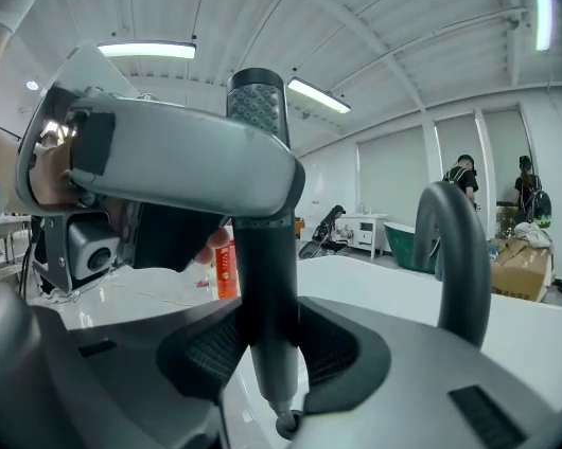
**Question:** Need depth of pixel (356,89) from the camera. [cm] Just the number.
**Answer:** 223

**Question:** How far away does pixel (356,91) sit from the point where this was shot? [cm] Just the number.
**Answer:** 228

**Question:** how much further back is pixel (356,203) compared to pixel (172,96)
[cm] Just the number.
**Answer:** 158

